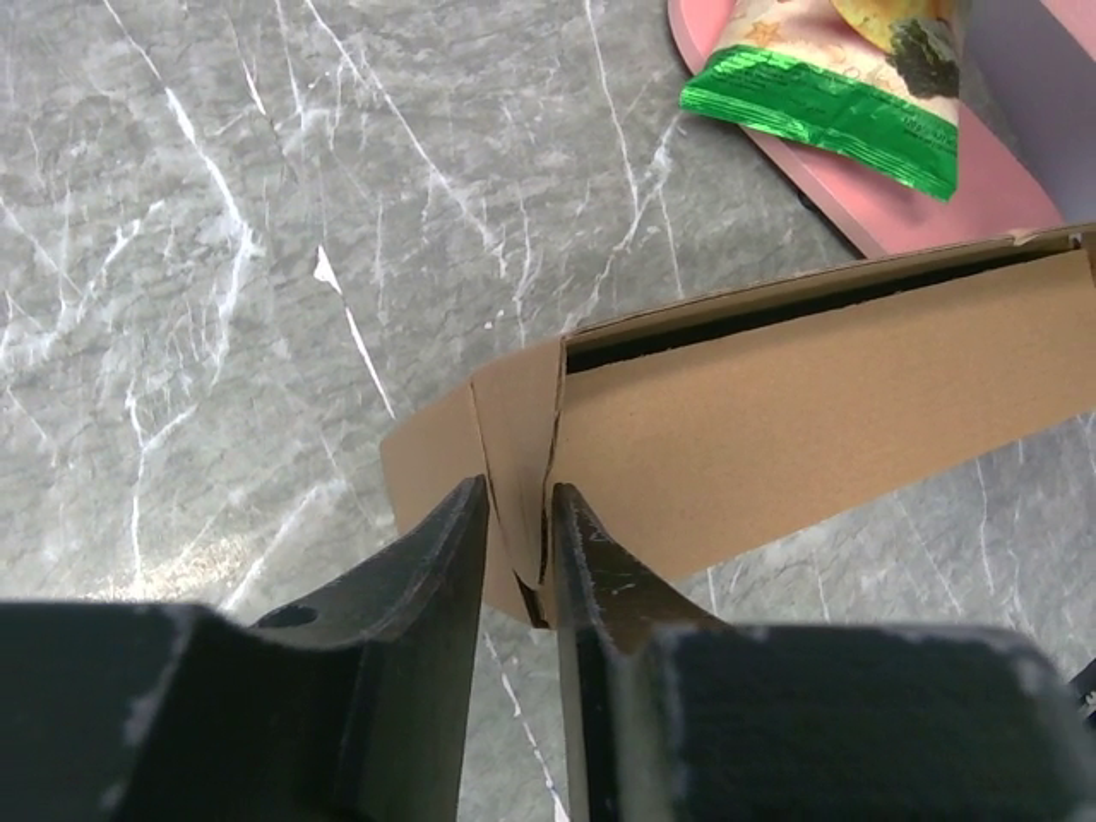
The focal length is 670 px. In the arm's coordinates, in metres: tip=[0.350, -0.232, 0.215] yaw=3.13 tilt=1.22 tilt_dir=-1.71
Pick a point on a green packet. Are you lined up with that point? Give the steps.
Green packet: at (858, 81)
Going straight down, the gripper lands at: (506, 502)
Gap right in the image ~ 0.231 m
Gap up in the image ~ 0.284 m
Image right, in the arm's axes = (cos(yaw), sin(yaw)) = (cos(3.13), sin(3.13)) = (-1.000, 0.012)
Image up, in the arm's axes = (-sin(yaw), cos(yaw)) = (-0.012, -1.000)
Move = gap right * image right + gap up * image up = 0.231 * (-1.000, 0.012) + 0.284 * (-0.012, -1.000) = (-0.234, -0.281) m
Target = tip + move = (0.350, -0.232) + (-0.234, -0.281) = (0.116, -0.513) m
Distance to move = sqrt((-0.234)**2 + (-0.281)**2) = 0.366 m
Lined up (within 0.02 m)? 0.366 >= 0.02, so no
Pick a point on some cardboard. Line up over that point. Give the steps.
Cardboard: at (716, 423)
Going straight down, the gripper lands at: (506, 502)
Gap right in the image ~ 0.058 m
Gap up in the image ~ 0.026 m
Image right, in the arm's axes = (cos(yaw), sin(yaw)) = (cos(3.13), sin(3.13)) = (-1.000, 0.012)
Image up, in the arm's axes = (-sin(yaw), cos(yaw)) = (-0.012, -1.000)
Move = gap right * image right + gap up * image up = 0.058 * (-1.000, 0.012) + 0.026 * (-0.012, -1.000) = (-0.058, -0.025) m
Target = tip + move = (0.350, -0.232) + (-0.058, -0.025) = (0.292, -0.257) m
Distance to move = sqrt((-0.058)**2 + (-0.025)**2) = 0.063 m
Lined up before moving (within 0.02 m)? 0.063 >= 0.02, so no
